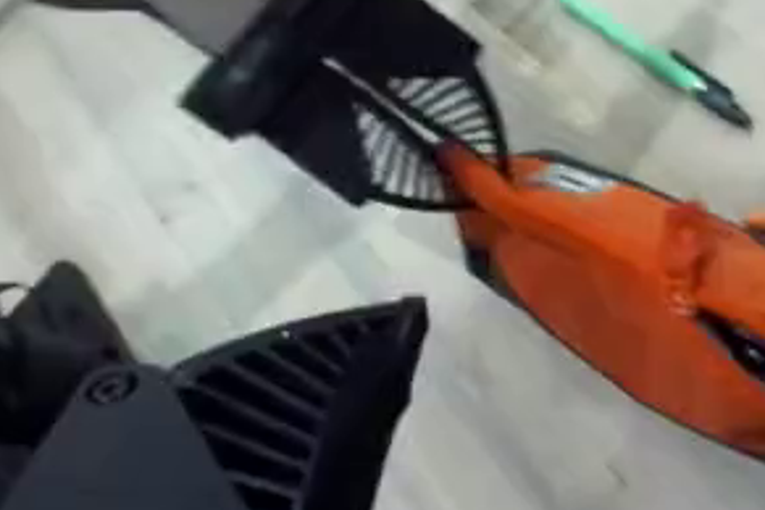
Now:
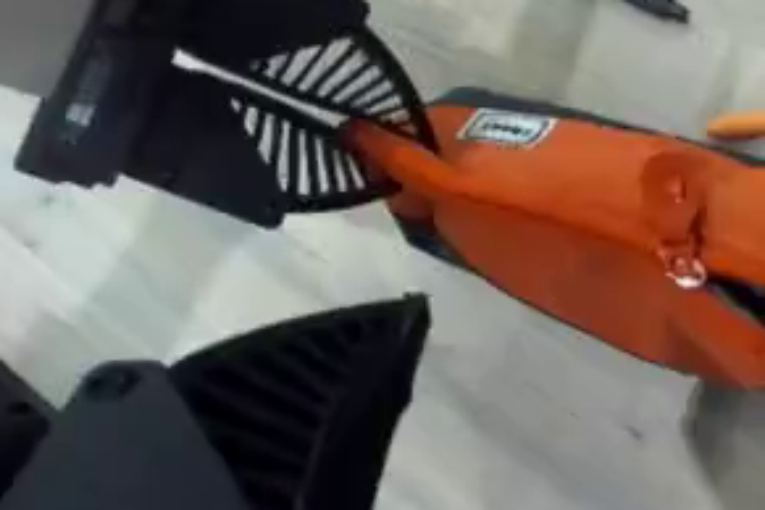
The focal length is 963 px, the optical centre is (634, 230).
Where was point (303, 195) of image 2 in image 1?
[390, 192]
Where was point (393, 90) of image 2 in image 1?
[486, 125]
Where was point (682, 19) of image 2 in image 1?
[745, 126]
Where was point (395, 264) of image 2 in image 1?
[451, 287]
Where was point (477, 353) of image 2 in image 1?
[503, 379]
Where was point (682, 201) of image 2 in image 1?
[689, 244]
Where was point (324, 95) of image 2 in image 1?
[429, 116]
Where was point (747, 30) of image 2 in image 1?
out of view
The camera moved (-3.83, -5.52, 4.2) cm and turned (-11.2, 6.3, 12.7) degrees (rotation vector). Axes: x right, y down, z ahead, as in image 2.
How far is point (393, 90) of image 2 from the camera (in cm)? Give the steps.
Same point in image 1: (486, 125)
Lens distortion: small
Corrected for the turn = (486, 125) rotated by (11.2, -6.3, -12.7) degrees = (325, -26)
Shift in y = -26 − 90 = -116 px
Pixels from centre = -26 − 230 = -256 px
Depth = (focal length × move down − pixels from centre × move ahead) / shift = (963 × (-5.52) − (-256) × 4.2) / (-116) = (-5315.76 − (-1075.2)) / (-116) = -4240.56 / (-116) = 36.6 cm
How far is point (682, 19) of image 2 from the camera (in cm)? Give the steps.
Same point in image 1: (745, 126)
Lens distortion: small
Corrected for the turn = (745, 126) rotated by (11.2, -6.3, -12.7) degrees = (594, -80)
Shift in y = -80 − 19 = -99 px
Pixels from centre = -80 − 230 = -310 px
Depth = (focal length × move down − pixels from centre × move ahead) / shift = (963 × (-5.52) − (-310) × 4.2) / (-99) = (-5315.76 − (-1302)) / (-99) = -4013.76 / (-99) = 40.5 cm
